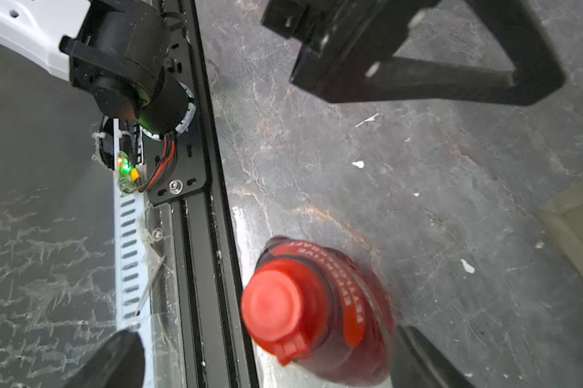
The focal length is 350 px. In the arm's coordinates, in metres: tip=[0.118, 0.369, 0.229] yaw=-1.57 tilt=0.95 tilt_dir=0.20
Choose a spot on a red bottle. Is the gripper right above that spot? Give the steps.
Red bottle: at (319, 324)
Going straight down, the gripper lands at: (278, 342)
Offset right in the image: about 0.011 m
Offset up in the image: about 0.004 m
Image right, in the arm's axes = (cos(yaw), sin(yaw)) = (cos(-1.57), sin(-1.57)) = (0.001, -1.000)
Image up, in the arm's axes = (-sin(yaw), cos(yaw)) = (1.000, 0.001)
Move = offset right * image right + offset up * image up = 0.011 * (0.001, -1.000) + 0.004 * (1.000, 0.001) = (0.004, -0.011) m
Target = tip + move = (0.118, 0.369) + (0.004, -0.011) = (0.122, 0.358) m
Length of the move = sqrt(0.004^2 + (-0.011)^2) = 0.012 m
Lined up (within 0.02 m)? 0.012 < 0.02, so yes
